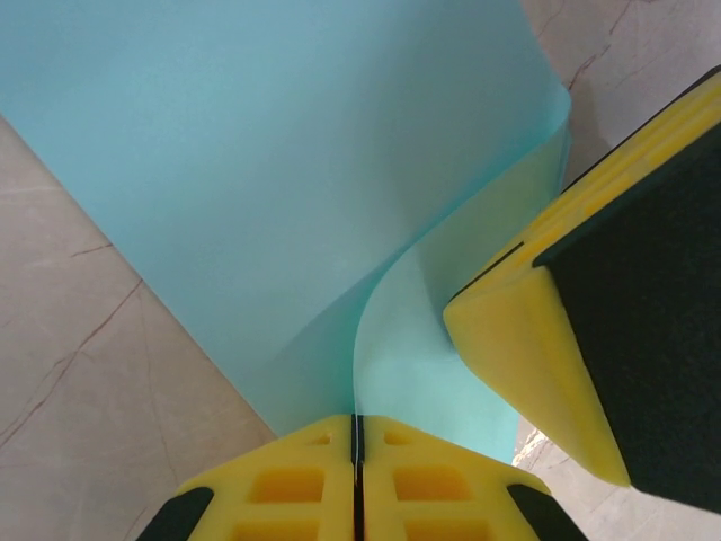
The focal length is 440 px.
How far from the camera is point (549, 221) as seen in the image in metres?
0.078

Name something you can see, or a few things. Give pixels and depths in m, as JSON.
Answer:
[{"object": "paper", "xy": [282, 168], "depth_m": 0.084}]

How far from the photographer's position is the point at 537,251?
6.4 cm

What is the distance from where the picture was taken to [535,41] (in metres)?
0.098

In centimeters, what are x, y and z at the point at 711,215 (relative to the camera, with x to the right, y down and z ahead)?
(3.6, -0.6, 4.4)

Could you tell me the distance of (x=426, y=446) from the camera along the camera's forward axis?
7.4cm

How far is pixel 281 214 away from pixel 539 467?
0.091m

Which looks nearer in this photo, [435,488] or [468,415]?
[435,488]

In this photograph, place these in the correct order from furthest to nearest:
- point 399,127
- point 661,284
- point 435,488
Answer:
1. point 399,127
2. point 435,488
3. point 661,284

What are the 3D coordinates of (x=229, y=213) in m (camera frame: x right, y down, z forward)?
(-0.023, -0.011, 0.082)

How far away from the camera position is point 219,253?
0.269ft

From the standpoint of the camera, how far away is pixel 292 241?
0.086 meters

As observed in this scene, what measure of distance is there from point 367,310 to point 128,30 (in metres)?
0.066

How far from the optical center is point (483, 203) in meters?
0.098

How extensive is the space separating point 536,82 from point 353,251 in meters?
0.058

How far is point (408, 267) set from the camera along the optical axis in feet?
0.306

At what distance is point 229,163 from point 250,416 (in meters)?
0.049

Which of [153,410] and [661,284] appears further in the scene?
[153,410]
